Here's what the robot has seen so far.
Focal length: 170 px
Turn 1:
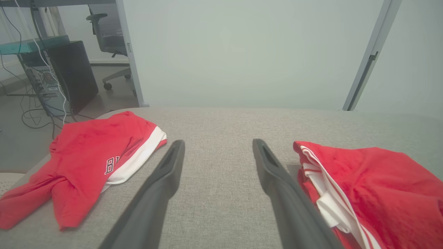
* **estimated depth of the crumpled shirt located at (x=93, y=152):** 268 mm.
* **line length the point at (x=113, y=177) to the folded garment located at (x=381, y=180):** 361 mm.
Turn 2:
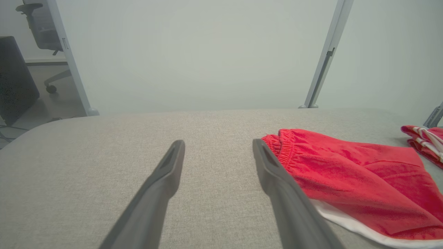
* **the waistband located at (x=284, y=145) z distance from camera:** 236 mm.
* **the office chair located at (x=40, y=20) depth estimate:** 1195 mm.
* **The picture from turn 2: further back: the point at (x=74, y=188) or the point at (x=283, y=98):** The point at (x=283, y=98).
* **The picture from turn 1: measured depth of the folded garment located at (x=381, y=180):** 203 mm.
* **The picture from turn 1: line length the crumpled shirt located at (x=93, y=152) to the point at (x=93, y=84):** 1706 mm.
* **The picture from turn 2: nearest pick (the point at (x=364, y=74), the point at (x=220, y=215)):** The point at (x=220, y=215).
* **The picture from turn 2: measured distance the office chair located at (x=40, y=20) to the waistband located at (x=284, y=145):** 1885 mm.
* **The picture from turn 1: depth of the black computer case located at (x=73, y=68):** 1280 mm.
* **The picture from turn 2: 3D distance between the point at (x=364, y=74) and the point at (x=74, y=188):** 1124 mm.
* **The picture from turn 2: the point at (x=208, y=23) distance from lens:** 614 mm.
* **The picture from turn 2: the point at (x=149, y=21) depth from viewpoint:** 582 mm.
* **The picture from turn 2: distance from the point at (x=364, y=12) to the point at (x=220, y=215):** 928 mm.
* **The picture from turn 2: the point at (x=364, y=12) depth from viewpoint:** 671 mm.
